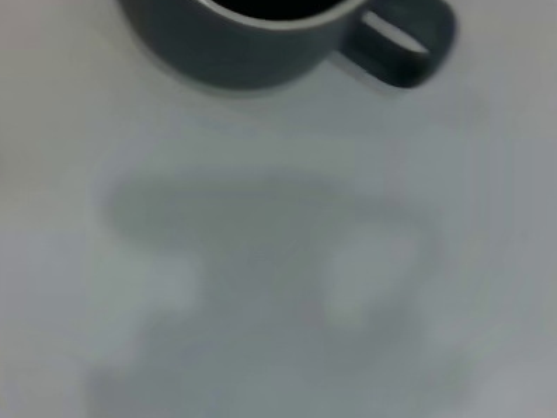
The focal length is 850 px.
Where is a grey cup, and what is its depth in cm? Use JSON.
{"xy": [251, 28], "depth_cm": 25.6}
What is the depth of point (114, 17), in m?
0.334
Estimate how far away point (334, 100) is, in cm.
35.4
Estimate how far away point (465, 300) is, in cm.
37.1
